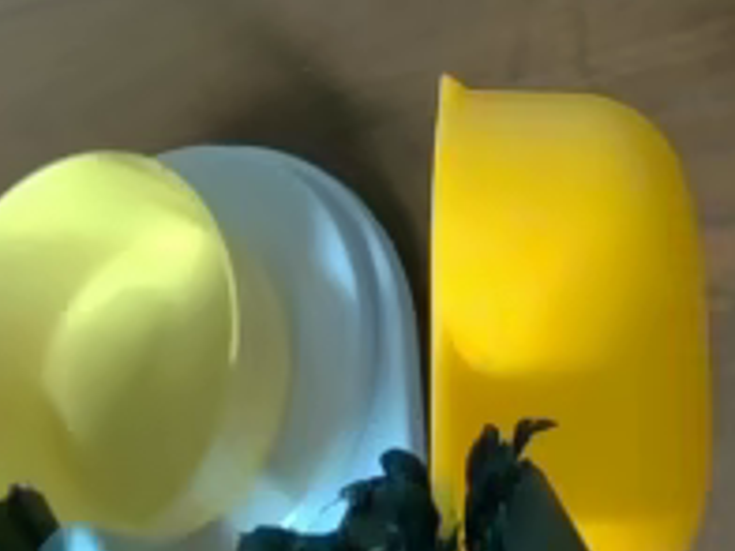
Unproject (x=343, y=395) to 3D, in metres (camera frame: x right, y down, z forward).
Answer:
(-0.007, 0.034, 0.356)

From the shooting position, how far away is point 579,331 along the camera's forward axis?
0.353 feet

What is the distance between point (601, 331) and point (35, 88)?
44.3 cm

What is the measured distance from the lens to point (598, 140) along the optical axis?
11.6 cm

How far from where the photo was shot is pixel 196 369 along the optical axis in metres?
0.379

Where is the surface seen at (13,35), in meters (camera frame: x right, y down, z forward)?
(-0.155, -0.105, 0.530)

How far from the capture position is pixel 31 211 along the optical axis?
37.5cm

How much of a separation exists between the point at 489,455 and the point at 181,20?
41.3 cm

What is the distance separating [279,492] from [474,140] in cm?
25.4

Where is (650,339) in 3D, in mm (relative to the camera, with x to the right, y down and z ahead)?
(26, 6, 110)

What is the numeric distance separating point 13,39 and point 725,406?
1.138 ft

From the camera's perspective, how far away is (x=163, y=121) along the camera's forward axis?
47.0cm

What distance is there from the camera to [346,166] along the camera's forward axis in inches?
16.57

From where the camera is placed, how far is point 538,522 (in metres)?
0.082

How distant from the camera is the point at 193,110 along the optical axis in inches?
18.30

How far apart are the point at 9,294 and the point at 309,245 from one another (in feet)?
0.320

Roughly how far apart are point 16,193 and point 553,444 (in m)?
0.294

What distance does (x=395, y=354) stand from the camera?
0.365 metres
